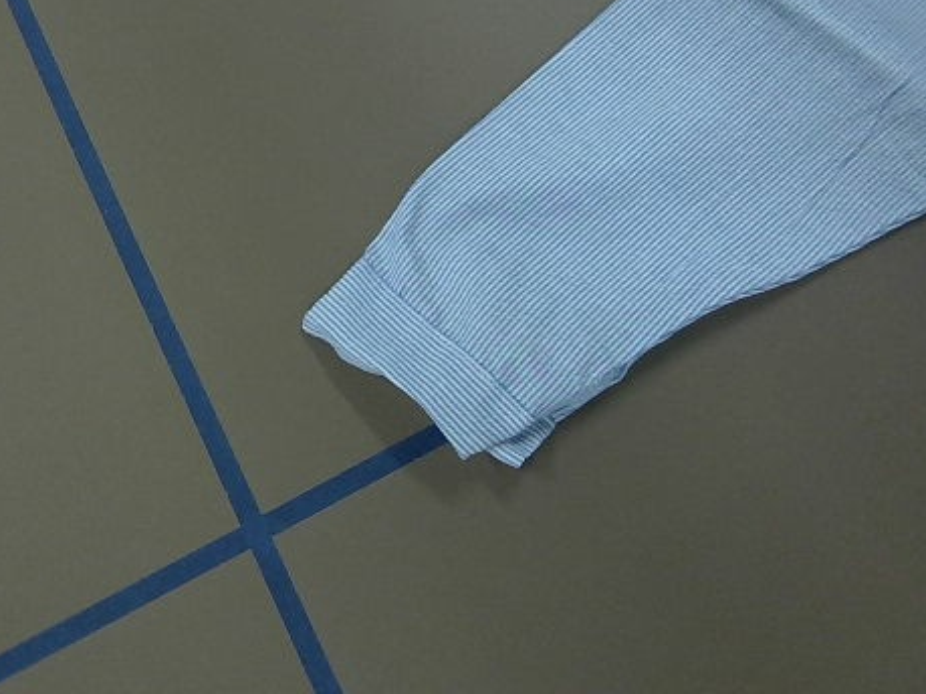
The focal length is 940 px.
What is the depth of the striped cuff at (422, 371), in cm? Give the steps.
True size: about 11.1 cm
Edges: (330, 290), (523, 459)
Apparent size = sqrt((523 - 330)^2 + (459 - 290)^2) = 257 px
Depth = focal length * true size / apparent size = 940 * 11.1 / 257 = 40.6 cm
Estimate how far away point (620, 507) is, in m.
0.399
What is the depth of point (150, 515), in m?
0.405
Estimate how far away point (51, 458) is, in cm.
41.4
